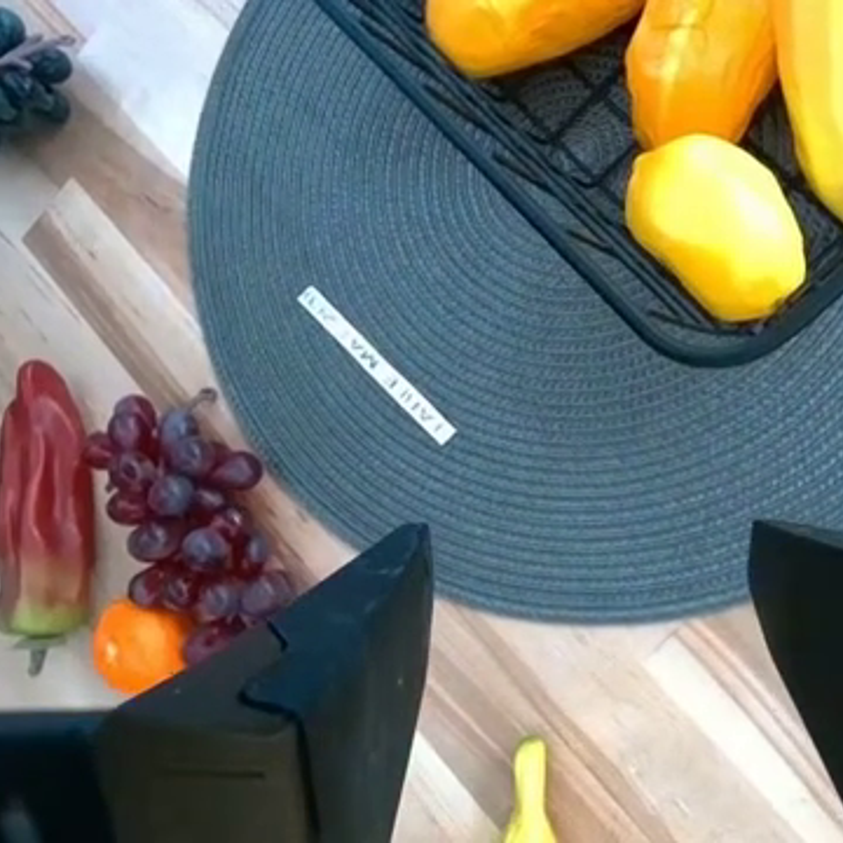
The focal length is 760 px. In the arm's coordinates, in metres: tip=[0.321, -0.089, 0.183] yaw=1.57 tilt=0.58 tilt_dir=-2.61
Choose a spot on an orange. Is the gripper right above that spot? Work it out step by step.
Orange: pixel (139, 633)
Going straight down, the gripper lands at: (708, 535)
Error right in the image ≈ -0.235 m
Error up in the image ≈ -0.044 m
Image right, in the arm's axes = (cos(yaw), sin(yaw)) = (cos(1.57), sin(1.57)) = (0.001, 1.000)
Image up, in the arm's axes = (-sin(yaw), cos(yaw)) = (-1.000, 0.001)
Move = error right × image right + error up × image up = -0.235 × (0.001, 1.000) + (-0.044) × (-1.000, 0.001) = (0.044, -0.235) m
Target = tip + move = (0.321, -0.089) + (0.044, -0.235) = (0.365, -0.324) m
Distance to move = √(0.044² + (-0.235)²) = 0.239 m
Lined up (within 0.02 m)? 0.239 ≥ 0.02, so no
